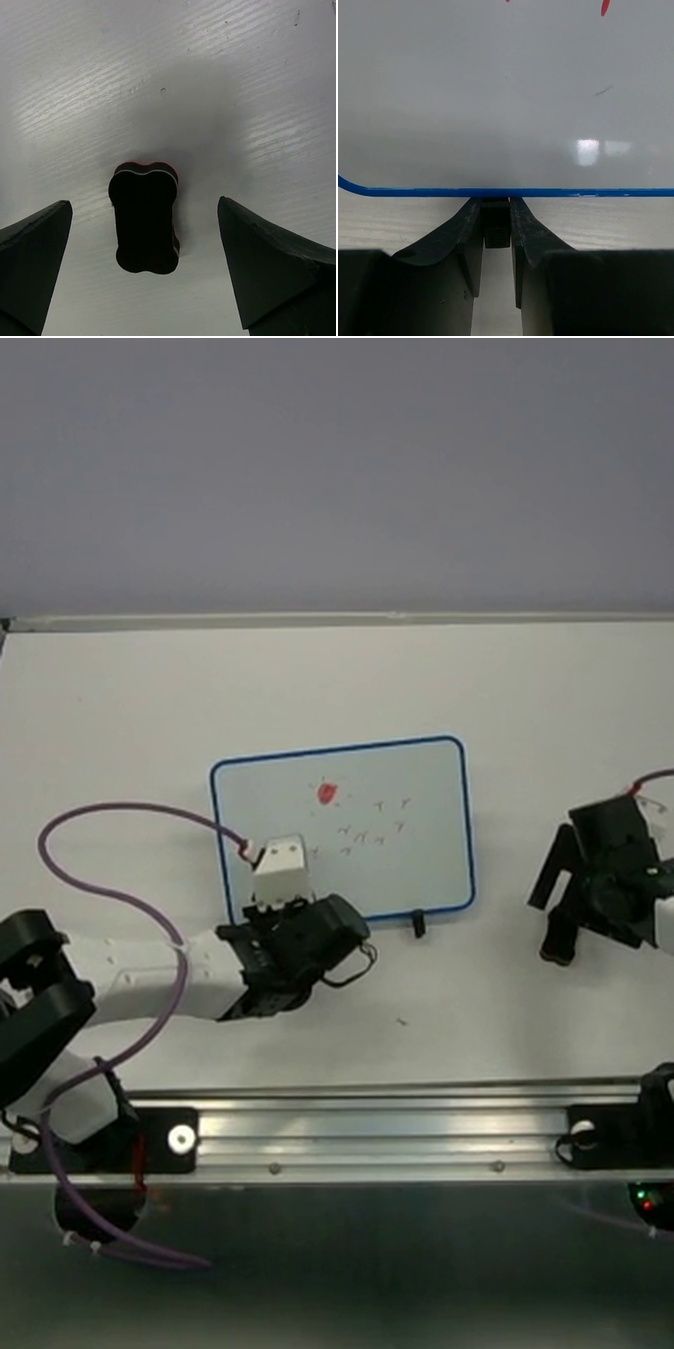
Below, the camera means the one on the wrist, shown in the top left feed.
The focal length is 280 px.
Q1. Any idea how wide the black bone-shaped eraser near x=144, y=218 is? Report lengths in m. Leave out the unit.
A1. 0.034

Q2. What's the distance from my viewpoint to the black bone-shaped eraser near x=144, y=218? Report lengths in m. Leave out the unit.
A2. 0.166

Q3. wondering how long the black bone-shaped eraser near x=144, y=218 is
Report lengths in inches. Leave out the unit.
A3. 2.8

